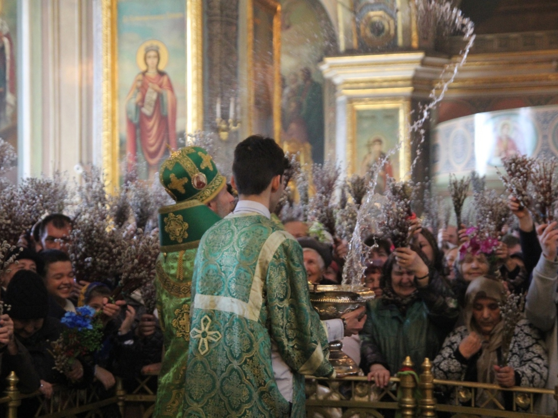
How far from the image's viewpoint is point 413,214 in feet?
15.7

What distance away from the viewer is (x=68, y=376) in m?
3.89

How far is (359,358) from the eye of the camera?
4457 millimetres

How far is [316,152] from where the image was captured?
1018 cm

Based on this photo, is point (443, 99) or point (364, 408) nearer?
point (364, 408)

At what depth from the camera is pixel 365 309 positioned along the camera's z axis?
14.4 feet

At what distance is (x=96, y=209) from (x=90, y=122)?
4.26 metres

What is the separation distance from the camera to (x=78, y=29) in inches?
425

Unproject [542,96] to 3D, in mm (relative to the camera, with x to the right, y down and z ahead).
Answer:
(3232, -1383, 9844)

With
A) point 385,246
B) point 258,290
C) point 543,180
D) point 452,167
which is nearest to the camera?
point 258,290

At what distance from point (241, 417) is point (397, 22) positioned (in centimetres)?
809

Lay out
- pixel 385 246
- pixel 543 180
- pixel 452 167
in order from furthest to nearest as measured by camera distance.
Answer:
pixel 452 167
pixel 385 246
pixel 543 180

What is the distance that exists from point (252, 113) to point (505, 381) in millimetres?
6736

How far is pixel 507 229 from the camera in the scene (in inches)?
283

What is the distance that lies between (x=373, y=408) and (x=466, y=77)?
675 centimetres

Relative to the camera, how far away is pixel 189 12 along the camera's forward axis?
10258 millimetres

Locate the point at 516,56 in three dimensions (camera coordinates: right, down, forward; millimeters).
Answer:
(2956, -1905, 9969)

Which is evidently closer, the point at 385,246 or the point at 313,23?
the point at 385,246

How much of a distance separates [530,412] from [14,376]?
241cm

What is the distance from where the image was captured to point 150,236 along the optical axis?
495 cm

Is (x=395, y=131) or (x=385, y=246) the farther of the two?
(x=395, y=131)

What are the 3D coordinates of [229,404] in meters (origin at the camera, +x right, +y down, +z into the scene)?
(-0.17, 0.66, 2.73)

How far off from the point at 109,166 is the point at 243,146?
25.8 ft
